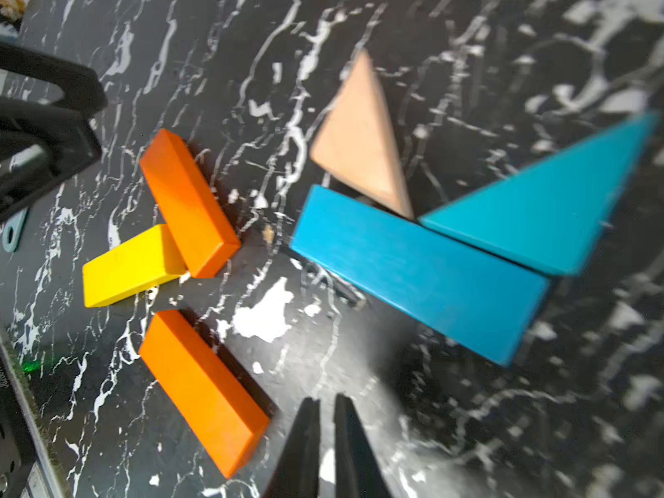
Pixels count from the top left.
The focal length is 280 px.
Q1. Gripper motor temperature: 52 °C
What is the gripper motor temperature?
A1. The gripper motor temperature is 52 °C.

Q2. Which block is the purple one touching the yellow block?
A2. The block touching the yellow one is orange, not purple.

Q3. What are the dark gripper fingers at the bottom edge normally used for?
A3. They are used for grasping and holding objects.

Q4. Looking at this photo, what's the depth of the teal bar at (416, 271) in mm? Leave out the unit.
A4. 101

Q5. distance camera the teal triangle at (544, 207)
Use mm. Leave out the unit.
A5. 75

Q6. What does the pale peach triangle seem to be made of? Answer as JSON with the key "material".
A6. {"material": "wood"}

